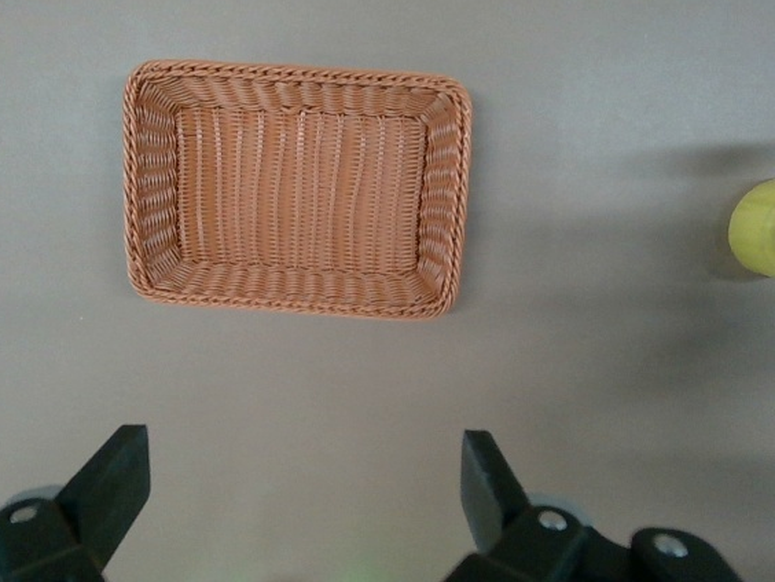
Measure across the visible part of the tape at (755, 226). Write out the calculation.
Actual size ≈ 8.9 cm
Edge pixels: (750, 190), (750, 271)
Apparent size = 271 − 190 = 81 px
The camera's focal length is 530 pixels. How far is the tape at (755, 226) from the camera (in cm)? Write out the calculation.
Distance = focal length × actual size ÷ apparent size = 530 × 8.9 ÷ 81 = 58.2 cm
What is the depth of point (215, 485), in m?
0.659
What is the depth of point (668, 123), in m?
0.575
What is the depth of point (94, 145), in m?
0.595
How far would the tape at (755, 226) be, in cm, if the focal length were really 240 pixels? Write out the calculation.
Distance = focal length × actual size ÷ apparent size = 240 × 8.9 ÷ 81 = 26.4 cm
